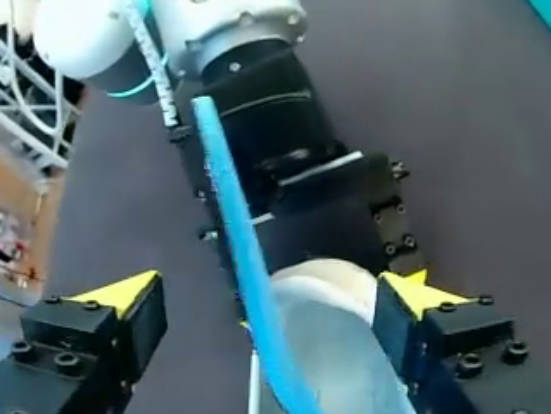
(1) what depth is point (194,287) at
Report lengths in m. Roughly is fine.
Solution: Around 0.32 m
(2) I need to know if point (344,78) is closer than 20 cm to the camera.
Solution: No
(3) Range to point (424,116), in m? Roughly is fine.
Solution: Around 0.29 m
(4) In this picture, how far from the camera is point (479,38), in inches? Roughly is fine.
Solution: Around 11 in
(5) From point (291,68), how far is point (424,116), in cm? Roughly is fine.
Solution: Around 16 cm
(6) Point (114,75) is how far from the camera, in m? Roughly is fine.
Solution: Around 0.26 m
